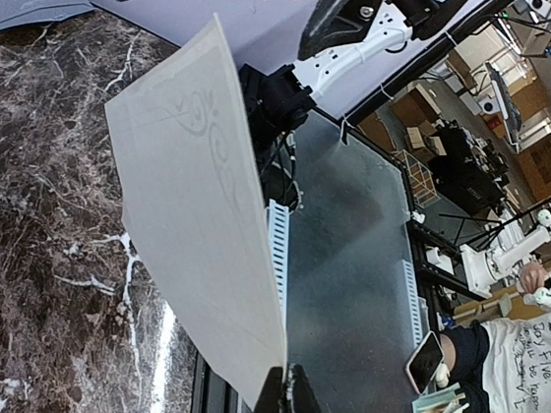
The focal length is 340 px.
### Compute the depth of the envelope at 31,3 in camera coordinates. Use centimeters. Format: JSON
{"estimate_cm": 41.0}

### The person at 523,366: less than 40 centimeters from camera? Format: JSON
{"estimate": false}

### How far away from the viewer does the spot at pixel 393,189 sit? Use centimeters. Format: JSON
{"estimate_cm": 85.7}

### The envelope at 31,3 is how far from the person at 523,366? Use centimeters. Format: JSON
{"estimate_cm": 141.9}

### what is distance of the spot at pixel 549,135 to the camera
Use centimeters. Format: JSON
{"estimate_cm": 384.3}

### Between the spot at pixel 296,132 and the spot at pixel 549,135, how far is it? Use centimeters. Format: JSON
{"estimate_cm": 523.4}

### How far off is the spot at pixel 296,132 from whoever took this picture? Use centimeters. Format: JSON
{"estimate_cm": 69.3}

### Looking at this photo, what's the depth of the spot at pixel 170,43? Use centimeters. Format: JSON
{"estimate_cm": 59.1}

